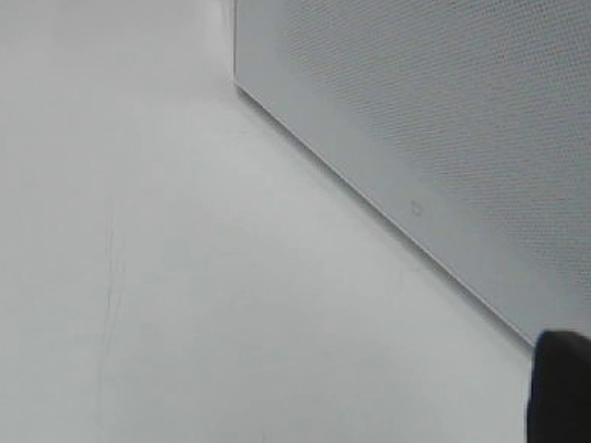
The distance of the surface at column 498, row 106 from the perforated white panel seen at column 483, row 110 is about 1.0 centimeters.
The z-distance from the camera to the perforated white panel seen at column 483, row 110 is 37.7 centimeters.
By my estimate, the surface at column 217, row 404 is 39.8 centimeters from the camera.
Between the surface at column 71, row 34 and the surface at column 498, row 106, the one more in the foreground is the surface at column 498, row 106.
The distance from the camera to the surface at column 381, row 260 is 46.7 centimeters.
The 3D distance between the surface at column 125, row 258 and the surface at column 217, row 404 comes to 11.2 centimeters.
